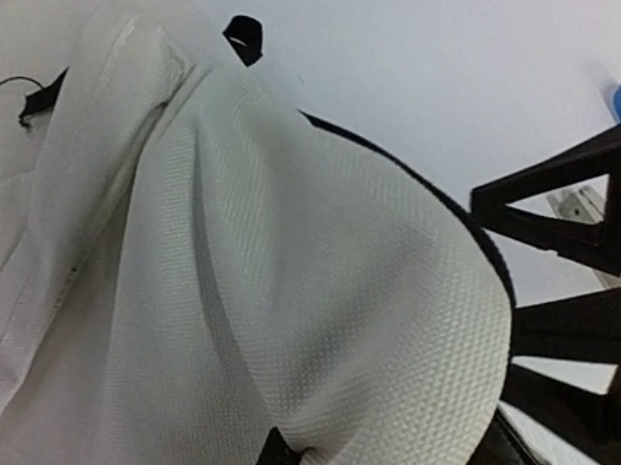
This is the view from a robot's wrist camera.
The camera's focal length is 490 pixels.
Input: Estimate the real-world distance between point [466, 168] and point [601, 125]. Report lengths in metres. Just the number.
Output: 0.192
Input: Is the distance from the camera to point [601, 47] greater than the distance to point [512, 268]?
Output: yes
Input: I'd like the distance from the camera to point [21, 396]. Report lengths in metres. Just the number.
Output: 0.235
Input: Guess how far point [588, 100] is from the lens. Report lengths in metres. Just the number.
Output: 0.469
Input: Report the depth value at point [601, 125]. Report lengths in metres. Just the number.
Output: 0.458
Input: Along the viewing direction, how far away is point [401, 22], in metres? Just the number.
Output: 0.470
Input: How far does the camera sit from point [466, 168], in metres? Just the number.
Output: 0.411
